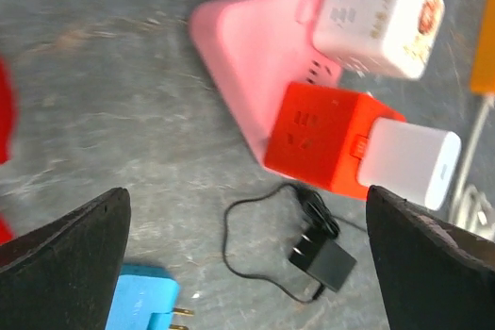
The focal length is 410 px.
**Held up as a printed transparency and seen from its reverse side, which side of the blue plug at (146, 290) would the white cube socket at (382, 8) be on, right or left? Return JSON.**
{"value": "left"}

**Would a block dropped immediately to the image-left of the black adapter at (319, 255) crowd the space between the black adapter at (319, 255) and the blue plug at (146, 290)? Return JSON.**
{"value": "yes"}

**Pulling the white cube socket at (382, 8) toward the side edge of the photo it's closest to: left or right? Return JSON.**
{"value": "right"}

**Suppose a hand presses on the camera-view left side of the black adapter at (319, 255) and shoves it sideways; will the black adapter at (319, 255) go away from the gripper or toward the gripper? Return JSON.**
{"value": "away from the gripper"}

